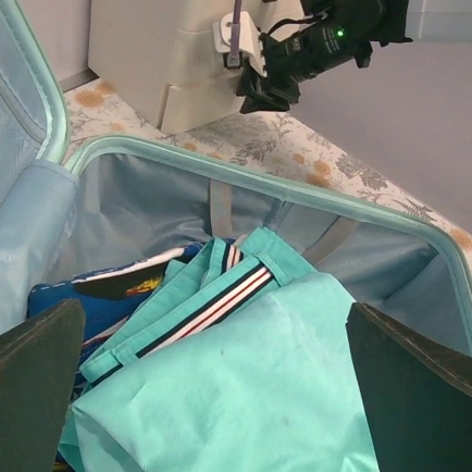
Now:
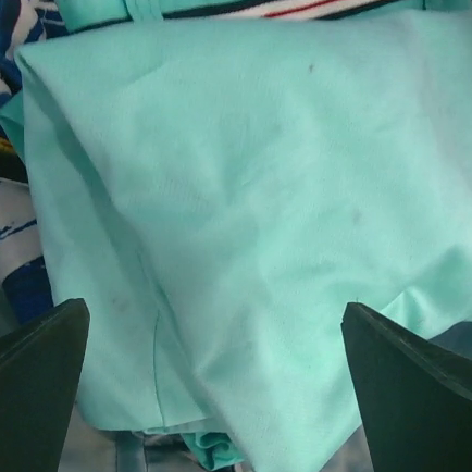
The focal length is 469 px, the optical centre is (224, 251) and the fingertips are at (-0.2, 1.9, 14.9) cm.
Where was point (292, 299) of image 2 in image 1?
out of view
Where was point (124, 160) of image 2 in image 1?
[141, 440]
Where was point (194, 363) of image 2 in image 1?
out of view
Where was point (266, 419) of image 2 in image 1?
out of view
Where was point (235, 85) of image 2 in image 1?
[185, 377]
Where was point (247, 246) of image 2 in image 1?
[226, 464]
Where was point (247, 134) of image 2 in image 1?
[201, 399]
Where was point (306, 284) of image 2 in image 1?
out of view
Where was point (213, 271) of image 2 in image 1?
out of view
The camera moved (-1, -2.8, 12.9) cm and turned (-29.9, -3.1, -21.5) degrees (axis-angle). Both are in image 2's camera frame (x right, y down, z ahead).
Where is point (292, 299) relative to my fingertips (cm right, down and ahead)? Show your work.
Same point in image 1: out of view, so can't triangulate
Depth by eye ≈ 18.9 cm
Right of the camera = (x - centre x) * depth / focal length = (292 - 224) * 18.9 / 469 = 2.7 cm
Down from the camera = (y - centre y) * depth / focal length = (299 - 251) * 18.9 / 469 = 1.9 cm
Offset = (right, down, depth) - fingertips = (2.7, 1.9, 18.9) - (-0.2, 1.9, 14.9) = (2.9, 0.0, 4.0) cm
Would the fingertips close on that exact spot? no
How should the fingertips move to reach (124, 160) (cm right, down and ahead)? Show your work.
Same point in image 1: (141, 440)
Lens distortion: small
Corrected for the turn = (141, 440) rotated by (29.9, 3.1, 21.5) degrees = (155, 154)
Disparity in x = 155 - 124 = 31 px
Pixels from centre = 155 - 224 = -69 px
Depth = (focal length * move right - pixels from centre * move ahead) / disparity = (469 * (-1) - (-69) * 12.9) / 31 = (-469 - (-890.1)) / 31 = 421.1 / 31 = 13.6 cm
Right of the camera = (x - centre x) * depth / focal length = (124 - 224) * 13.6 / 469 = -2.9 cm
Down from the camera = (y - centre y) * depth / focal length = (160 - 251) * 13.6 / 469 = -2.6 cm
Offset = (right, down, depth) - fingertips = (-2.9, -2.6, 13.6) - (-0.2, 1.9, 14.9) = (-2.7, -4.5, -1.3) cm
Would the fingertips close on that exact spot? no
